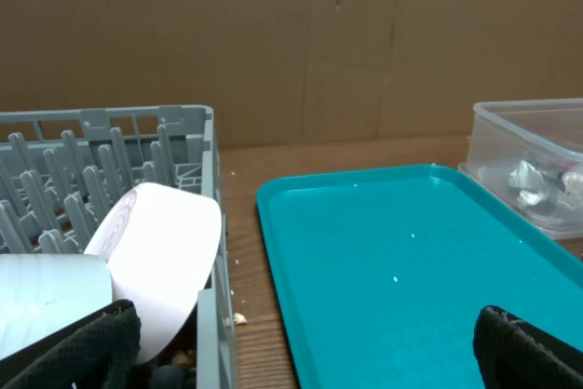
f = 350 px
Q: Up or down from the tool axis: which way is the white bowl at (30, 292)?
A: Down
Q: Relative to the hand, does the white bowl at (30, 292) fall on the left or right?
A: Left
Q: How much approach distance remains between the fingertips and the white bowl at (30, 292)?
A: About 2.1 inches
